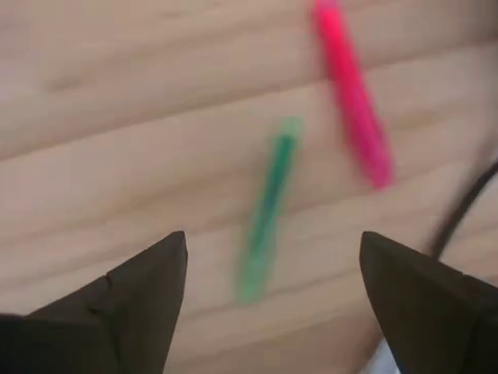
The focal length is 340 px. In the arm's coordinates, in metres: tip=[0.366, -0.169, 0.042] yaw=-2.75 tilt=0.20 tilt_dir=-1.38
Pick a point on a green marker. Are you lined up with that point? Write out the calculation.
Green marker: pixel (268, 212)
Spot straight below the gripper: (262, 212)
Offset right in the image ≈ 0.003 m
Offset up in the image ≈ 0.000 m
Image right, in the arm's axes = (cos(yaw), sin(yaw)) = (cos(-2.75), sin(-2.75)) = (-0.924, -0.382)
Image up, in the arm's axes = (-sin(yaw), cos(yaw)) = (0.382, -0.924)
Move = offset right · image right + offset up · image up = 0.003 · (-0.924, -0.382) + 0.000 · (0.382, -0.924) = (-0.003, -0.001) m
Target = tip + move = (0.366, -0.169) + (-0.003, -0.001) = (0.363, -0.170) m
Length of the move = √((-0.003)² + (-0.001)²) = 0.003 m
Lined up (within 0.02 m)? 0.003 < 0.02, so yes
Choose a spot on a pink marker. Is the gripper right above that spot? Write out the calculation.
Pink marker: pixel (353, 95)
Spot straight below the gripper: (262, 212)
Offset right in the image ≈ 0.041 m
Offset up in the image ≈ 0.054 m
Image right, in the arm's axes = (cos(yaw), sin(yaw)) = (cos(-2.75), sin(-2.75)) = (-0.924, -0.382)
Image up, in the arm's axes = (-sin(yaw), cos(yaw)) = (0.382, -0.924)
Move = offset right · image right + offset up · image up = 0.041 · (-0.924, -0.382) + 0.054 · (0.382, -0.924) = (-0.017, -0.066) m
Target = tip + move = (0.366, -0.169) + (-0.017, -0.066) = (0.349, -0.235) m
Length of the move = √((-0.017)² + (-0.066)²) = 0.068 m
Lined up (within 0.02 m)? 0.068 ≥ 0.02, so no
